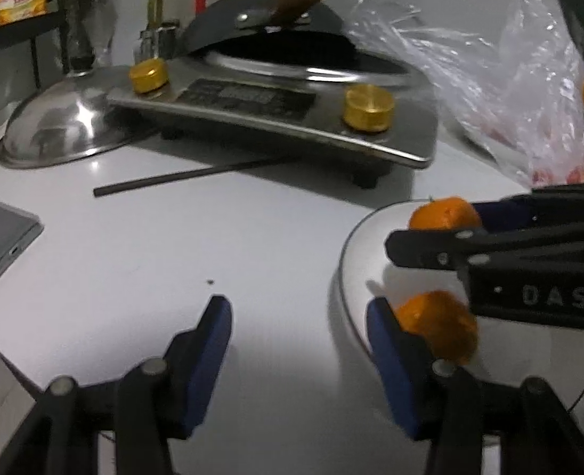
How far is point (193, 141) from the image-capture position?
345 millimetres

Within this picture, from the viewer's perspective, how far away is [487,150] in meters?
0.37

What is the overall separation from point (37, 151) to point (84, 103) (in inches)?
3.58

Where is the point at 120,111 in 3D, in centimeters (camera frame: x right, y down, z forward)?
(-21.8, -15.7, 35.0)

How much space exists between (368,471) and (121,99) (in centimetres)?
36.1

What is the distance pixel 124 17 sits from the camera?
2.114 ft

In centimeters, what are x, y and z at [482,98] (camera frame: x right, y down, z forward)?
(25.9, -18.6, 36.0)

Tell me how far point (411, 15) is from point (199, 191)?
440 mm

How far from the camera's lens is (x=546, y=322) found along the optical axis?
6.9 centimetres

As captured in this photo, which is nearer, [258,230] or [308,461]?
[308,461]

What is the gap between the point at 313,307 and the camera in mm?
188

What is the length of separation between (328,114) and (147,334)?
204 mm

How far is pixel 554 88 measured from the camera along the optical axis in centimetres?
29.2

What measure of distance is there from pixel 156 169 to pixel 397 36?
34.3 cm

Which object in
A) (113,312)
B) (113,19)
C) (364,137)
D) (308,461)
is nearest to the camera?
(308,461)

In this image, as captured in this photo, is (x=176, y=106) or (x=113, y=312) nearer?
(x=113, y=312)

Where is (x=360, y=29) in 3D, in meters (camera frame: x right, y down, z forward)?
(0.093, -0.282, 0.371)

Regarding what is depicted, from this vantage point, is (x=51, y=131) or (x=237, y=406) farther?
(x=51, y=131)

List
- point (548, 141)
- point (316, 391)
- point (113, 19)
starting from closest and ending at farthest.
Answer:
1. point (316, 391)
2. point (548, 141)
3. point (113, 19)

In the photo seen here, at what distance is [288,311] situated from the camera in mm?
185

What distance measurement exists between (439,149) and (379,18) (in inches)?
7.82

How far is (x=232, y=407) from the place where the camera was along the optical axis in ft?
0.45

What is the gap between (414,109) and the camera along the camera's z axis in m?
0.26
